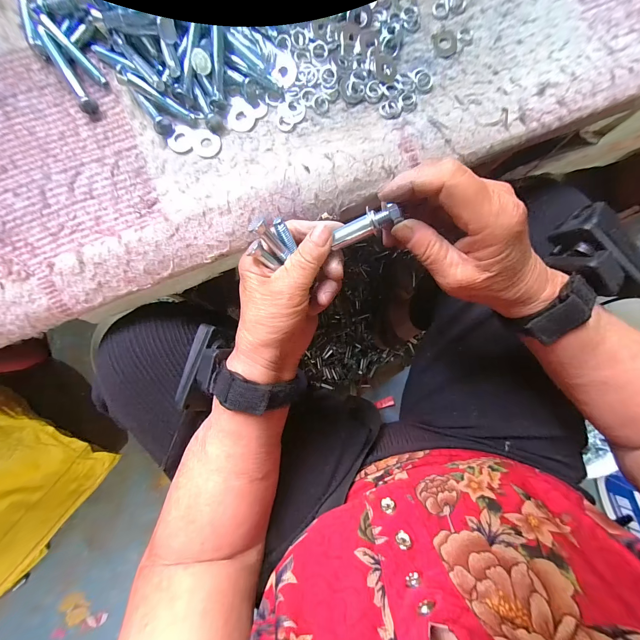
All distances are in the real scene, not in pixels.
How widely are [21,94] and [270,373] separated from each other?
11.29 inches

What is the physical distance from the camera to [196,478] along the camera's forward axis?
216 mm

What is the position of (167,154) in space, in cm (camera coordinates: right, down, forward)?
(-12.2, -13.1, 21.9)

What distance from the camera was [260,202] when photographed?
0.716ft

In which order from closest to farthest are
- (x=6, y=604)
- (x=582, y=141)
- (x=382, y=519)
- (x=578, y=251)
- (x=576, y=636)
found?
(x=576, y=636) → (x=578, y=251) → (x=382, y=519) → (x=582, y=141) → (x=6, y=604)

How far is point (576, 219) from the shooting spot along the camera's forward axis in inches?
7.71

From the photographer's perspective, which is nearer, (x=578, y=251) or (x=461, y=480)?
(x=578, y=251)

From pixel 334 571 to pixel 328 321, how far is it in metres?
0.484

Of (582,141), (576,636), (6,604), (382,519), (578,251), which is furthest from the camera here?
(6,604)

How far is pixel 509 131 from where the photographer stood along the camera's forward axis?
0.768 ft

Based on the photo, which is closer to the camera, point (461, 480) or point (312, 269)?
point (312, 269)

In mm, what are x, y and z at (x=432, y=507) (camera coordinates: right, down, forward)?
(90, 149, 219)

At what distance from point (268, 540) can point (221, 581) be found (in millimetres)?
67

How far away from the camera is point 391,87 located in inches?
9.13

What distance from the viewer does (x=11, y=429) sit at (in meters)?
0.558

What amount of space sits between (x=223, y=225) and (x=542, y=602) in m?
0.305

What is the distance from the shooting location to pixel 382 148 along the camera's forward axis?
0.740 ft

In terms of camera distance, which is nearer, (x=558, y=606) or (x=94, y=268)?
(x=558, y=606)

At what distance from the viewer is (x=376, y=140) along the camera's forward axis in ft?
0.743

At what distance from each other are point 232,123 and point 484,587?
36.9 centimetres

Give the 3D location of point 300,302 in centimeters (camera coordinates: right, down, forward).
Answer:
(-1.3, -1.2, 19.0)

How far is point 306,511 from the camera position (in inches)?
10.91

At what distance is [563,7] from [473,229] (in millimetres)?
268
